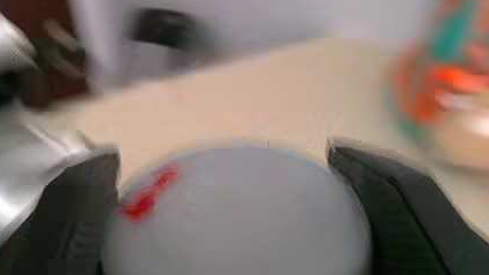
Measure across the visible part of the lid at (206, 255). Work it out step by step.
Real size ≈ 4.5 cm
Edge pixels: (104, 255), (371, 255)
Size in the image = 371 - 104 = 267 px
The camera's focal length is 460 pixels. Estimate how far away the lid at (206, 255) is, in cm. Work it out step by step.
Distance from the camera = focal length · real size / size in the image = 460 · 4.5 / 267 = 7.8 cm
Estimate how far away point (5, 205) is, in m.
0.20
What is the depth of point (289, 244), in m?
0.07
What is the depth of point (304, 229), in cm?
7.8
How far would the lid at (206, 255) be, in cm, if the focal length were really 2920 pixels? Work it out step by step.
Distance from the camera = focal length · real size / size in the image = 2920 · 4.5 / 267 = 49.2 cm
